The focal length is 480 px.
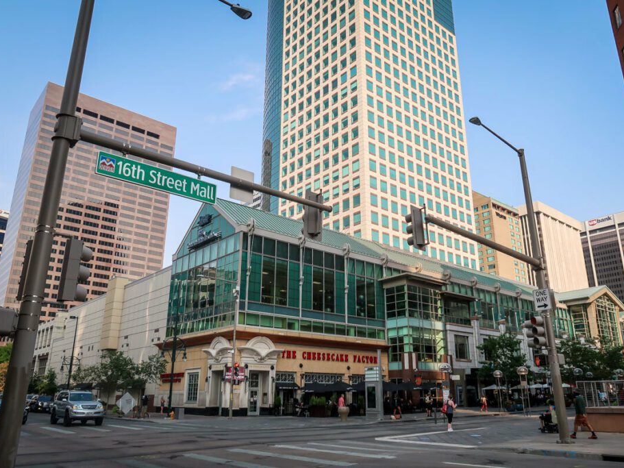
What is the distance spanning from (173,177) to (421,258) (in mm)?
61618

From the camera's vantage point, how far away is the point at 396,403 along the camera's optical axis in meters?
43.0

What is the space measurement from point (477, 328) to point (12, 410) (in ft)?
201

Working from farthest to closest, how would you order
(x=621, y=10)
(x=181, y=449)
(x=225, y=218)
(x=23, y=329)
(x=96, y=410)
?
1. (x=225, y=218)
2. (x=621, y=10)
3. (x=96, y=410)
4. (x=181, y=449)
5. (x=23, y=329)

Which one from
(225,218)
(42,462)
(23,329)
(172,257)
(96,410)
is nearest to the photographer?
(23,329)

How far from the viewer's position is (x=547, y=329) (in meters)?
18.0

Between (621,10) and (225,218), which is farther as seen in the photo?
(225,218)

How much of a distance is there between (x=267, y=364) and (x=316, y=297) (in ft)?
30.1

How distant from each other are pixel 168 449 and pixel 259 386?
28256mm

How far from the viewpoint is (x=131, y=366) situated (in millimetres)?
51172

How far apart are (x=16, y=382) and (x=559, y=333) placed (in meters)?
80.1

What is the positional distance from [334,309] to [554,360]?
3469cm

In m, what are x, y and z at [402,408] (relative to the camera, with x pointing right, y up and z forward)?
(9.24, -17.83, 49.24)

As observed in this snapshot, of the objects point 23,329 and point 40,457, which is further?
point 40,457

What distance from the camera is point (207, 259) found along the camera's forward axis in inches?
2006

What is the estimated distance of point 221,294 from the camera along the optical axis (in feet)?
154

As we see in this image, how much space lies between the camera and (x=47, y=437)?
22103 millimetres

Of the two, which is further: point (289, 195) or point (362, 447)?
point (362, 447)

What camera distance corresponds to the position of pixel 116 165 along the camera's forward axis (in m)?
9.73

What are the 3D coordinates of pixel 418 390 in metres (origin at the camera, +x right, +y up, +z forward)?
(11.81, -17.24, 53.21)

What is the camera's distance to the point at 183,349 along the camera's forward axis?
5068 centimetres

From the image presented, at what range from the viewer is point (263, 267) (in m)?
47.0

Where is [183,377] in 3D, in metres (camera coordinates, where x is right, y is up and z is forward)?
(-13.32, -14.82, 50.56)
